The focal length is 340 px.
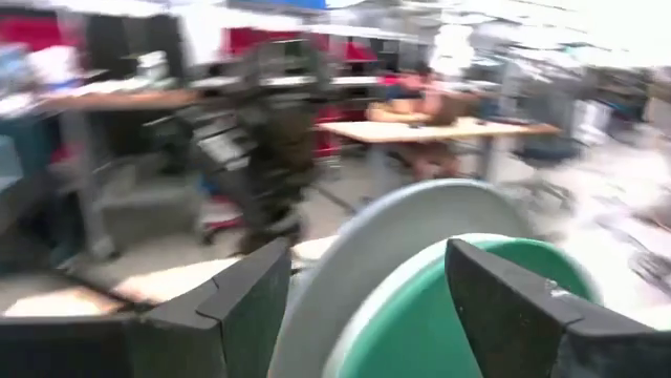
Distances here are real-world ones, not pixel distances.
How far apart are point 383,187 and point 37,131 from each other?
2.045 m

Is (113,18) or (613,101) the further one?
(613,101)

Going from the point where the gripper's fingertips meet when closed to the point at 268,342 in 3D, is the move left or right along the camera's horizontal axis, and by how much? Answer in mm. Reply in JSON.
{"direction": "left", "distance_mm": 27}

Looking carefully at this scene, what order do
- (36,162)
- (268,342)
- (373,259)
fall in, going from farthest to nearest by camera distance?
(36,162) > (373,259) > (268,342)

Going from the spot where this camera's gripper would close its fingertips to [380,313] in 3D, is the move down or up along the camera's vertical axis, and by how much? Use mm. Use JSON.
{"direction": "down", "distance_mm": 43}

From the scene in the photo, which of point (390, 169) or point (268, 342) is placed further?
point (390, 169)

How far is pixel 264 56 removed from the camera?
1.032 feet

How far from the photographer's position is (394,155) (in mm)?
2755

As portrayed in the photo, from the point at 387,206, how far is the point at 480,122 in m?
2.768

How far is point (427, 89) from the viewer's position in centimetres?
278.2

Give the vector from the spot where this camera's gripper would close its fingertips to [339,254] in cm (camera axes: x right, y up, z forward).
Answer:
(-0.9, -1.8, 8.3)

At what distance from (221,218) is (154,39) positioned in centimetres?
201.8

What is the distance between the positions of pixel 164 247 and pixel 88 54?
2.187 meters

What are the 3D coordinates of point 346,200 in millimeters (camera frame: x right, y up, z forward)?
(84, -83, 3088)

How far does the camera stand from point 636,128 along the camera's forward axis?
437.2cm

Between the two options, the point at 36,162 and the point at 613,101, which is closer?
the point at 36,162

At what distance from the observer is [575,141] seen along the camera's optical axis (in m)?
3.086

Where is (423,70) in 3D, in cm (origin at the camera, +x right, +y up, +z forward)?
(70.5, 98.4, 278.0)

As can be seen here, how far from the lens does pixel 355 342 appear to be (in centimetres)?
16.7

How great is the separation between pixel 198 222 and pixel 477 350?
7.874 ft

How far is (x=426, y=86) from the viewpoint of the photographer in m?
2.779

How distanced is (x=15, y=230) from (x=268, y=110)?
2277mm

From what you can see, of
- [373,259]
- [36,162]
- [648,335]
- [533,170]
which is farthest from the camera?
[533,170]

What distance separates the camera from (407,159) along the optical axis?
270.8 centimetres

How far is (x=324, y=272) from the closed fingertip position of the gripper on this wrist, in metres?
0.087

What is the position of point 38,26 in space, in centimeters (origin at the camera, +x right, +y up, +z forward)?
(-254.0, 139.1, 285.8)

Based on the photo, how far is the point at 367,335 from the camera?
166 millimetres
